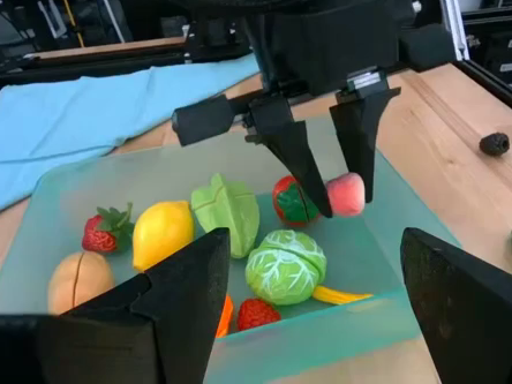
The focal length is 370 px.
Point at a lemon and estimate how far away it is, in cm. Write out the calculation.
Pixel: (162, 234)
Endpoints: (132, 247), (191, 212)
Apparent span = sqrt((191 - 132)^2 + (247 - 212)^2) = 69 px
Real span: about 4.9 cm
Distance = focal length * real span / apparent span = 370 * 4.9 / 69 = 26.3 cm
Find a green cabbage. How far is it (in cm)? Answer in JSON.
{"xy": [284, 265], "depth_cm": 23.1}
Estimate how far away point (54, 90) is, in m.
0.57
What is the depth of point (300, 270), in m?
0.23
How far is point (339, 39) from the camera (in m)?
0.19
